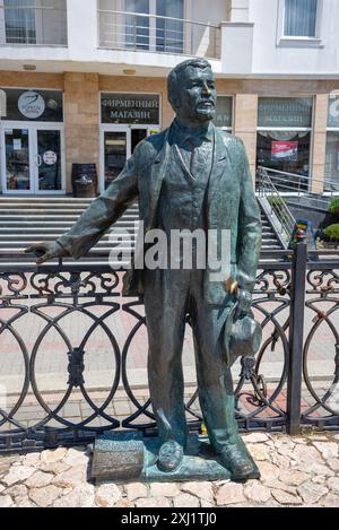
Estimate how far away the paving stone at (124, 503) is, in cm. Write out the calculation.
Edge pixels: (115, 504), (134, 504)
Actual span ≈ 9.7 cm
Span in the image = 134 − 115 = 19 px
Focal length ≈ 530 px
Distance from the camera = focal length × actual span / span in the image = 530 × 9.7 / 19 = 270.6 cm
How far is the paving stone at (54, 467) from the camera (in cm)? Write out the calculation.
Edge pixels: (41, 471), (69, 466)
Actual span ≈ 16.4 cm
Span in the image = √((69 − 41)² + (471 − 466)²) = 28 px
Distance from the camera = focal length × actual span / span in the image = 530 × 16.4 / 28 = 310.4 cm
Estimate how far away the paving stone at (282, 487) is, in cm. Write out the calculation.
Edge pixels: (266, 486), (295, 486)
Actual span ≈ 16.0 cm
Span in the image = 295 − 266 = 29 px
Distance from the camera = focal length × actual span / span in the image = 530 × 16.0 / 29 = 292.4 cm
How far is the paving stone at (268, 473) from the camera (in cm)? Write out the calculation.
Edge pixels: (259, 471), (279, 471)
Actual span ≈ 11.8 cm
Span in the image = 279 − 259 = 20 px
Distance from the camera = focal length × actual span / span in the image = 530 × 11.8 / 20 = 312.7 cm
